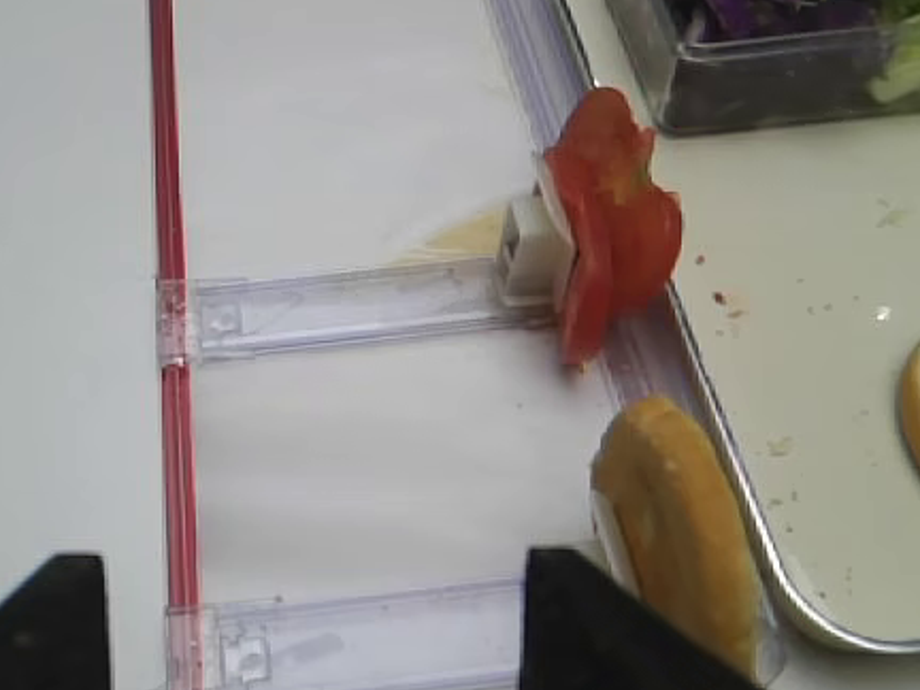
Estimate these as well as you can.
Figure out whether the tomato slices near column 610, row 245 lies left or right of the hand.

right

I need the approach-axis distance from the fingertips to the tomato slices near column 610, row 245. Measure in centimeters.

25 cm

